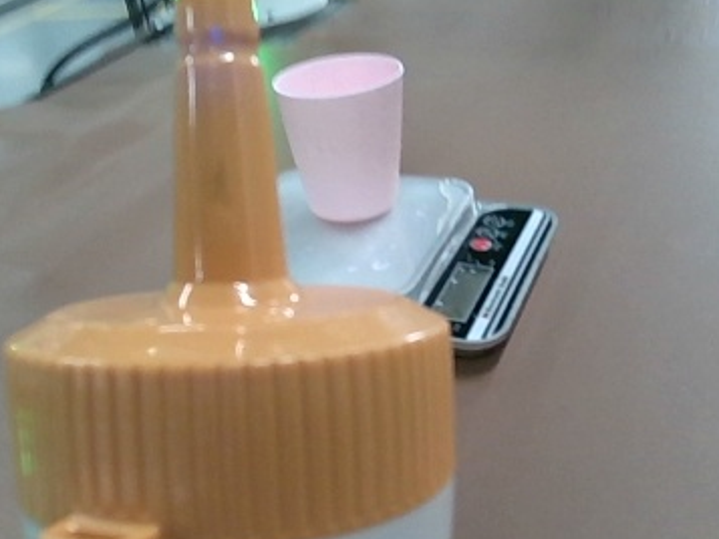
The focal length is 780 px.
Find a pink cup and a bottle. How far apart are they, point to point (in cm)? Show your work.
Pink cup: pixel (341, 99), depth ≈ 42.2 cm
Bottle: pixel (232, 435), depth ≈ 6.9 cm
Difference across the image ≈ 15.3 cm
Depth difference = 42.2 - 6.9 = 35.3 cm
Straight-line distance = √(difference across the image² + depth difference²) = √(15.3² + 35.3²) = 38.5 cm
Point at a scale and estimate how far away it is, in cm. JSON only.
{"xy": [466, 256], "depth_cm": 46.8}
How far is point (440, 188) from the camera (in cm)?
50.5
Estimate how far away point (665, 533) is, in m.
0.321
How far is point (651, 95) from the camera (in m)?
0.661
